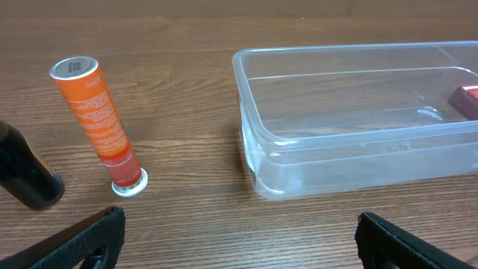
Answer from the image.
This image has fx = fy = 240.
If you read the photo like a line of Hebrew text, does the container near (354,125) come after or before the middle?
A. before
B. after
A
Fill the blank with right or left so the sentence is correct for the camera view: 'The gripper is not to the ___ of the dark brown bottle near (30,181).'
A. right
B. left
B
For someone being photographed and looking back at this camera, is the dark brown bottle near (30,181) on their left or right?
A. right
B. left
A
